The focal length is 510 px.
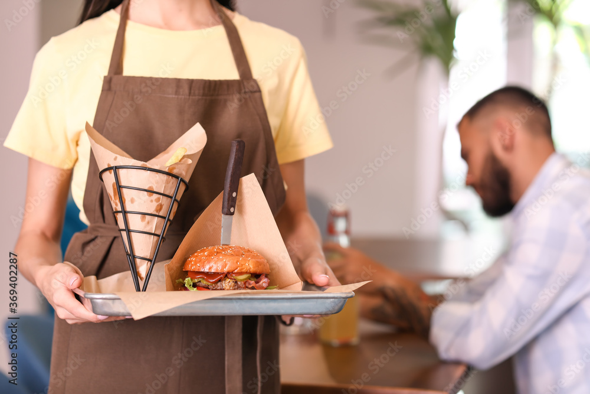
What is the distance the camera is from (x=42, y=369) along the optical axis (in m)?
1.31

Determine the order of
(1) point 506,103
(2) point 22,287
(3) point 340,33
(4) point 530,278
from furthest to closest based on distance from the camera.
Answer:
(3) point 340,33 → (2) point 22,287 → (1) point 506,103 → (4) point 530,278

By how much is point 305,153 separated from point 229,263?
1.16 ft

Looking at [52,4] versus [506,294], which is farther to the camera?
[52,4]

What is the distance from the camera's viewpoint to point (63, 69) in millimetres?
883

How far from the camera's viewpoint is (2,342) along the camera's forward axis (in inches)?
73.0

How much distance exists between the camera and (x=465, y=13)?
12.4 ft

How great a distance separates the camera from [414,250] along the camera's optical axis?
9.96 feet

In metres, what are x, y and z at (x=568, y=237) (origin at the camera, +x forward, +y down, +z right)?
(1.37, 0.11, 0.74)

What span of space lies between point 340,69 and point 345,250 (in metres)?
2.63

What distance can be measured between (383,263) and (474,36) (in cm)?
213

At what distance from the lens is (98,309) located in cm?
62

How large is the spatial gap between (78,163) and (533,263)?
1149 mm

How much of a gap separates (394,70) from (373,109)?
1.07 ft

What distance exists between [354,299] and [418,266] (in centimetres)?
122

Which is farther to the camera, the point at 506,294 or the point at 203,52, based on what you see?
the point at 506,294

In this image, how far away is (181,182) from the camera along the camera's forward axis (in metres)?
0.73

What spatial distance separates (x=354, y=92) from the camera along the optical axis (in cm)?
384

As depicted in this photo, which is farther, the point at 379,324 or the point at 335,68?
the point at 335,68

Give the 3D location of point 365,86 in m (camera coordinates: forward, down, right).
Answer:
(3.85, -0.84, 0.54)

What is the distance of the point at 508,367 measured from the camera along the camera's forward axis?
175 centimetres

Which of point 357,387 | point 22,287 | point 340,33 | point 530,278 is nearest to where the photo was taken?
point 357,387

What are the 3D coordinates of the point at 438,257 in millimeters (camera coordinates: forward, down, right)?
(2764, 332, 783)
